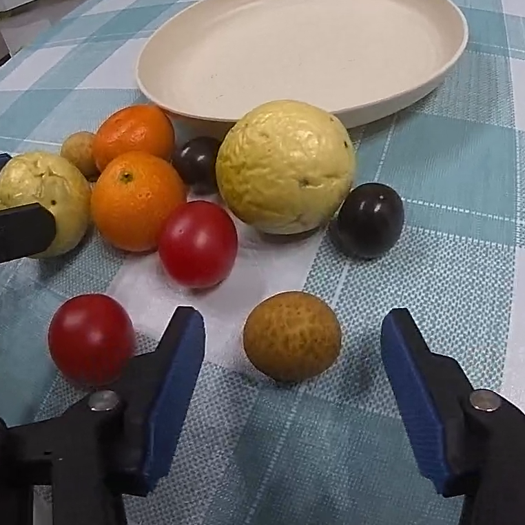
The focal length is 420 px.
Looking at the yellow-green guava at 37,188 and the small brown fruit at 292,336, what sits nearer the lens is the small brown fruit.
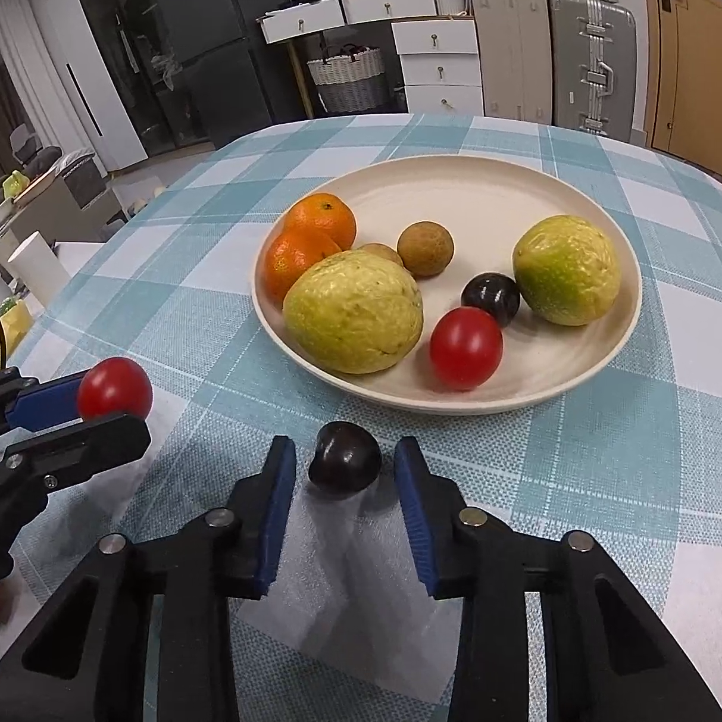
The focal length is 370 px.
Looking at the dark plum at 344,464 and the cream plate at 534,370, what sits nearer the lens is the dark plum.
